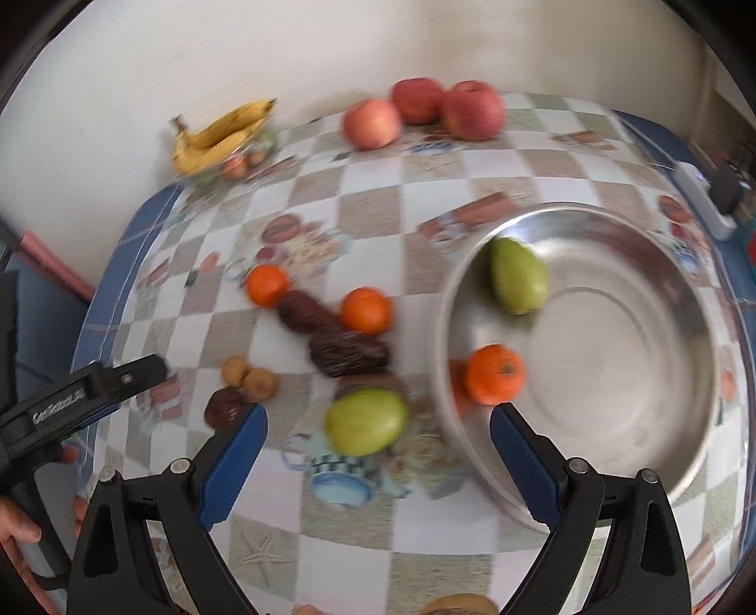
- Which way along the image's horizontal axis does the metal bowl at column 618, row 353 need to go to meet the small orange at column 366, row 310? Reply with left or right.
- Left
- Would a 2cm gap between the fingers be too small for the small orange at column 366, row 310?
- Yes
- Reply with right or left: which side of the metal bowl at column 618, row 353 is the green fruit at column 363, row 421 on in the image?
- Left
